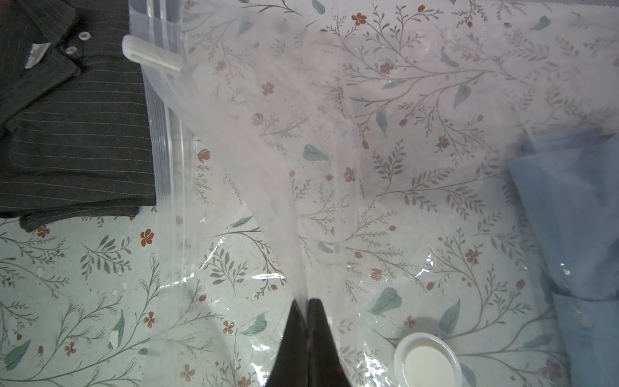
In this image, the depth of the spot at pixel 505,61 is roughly 25.8 centimeters.
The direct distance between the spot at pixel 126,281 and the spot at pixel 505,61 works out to 49.5 centimeters.
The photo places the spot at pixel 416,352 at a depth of 20.5 centimeters.
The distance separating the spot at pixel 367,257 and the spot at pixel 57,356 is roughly 33.7 centimeters.
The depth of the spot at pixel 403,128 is 25.0 centimeters.
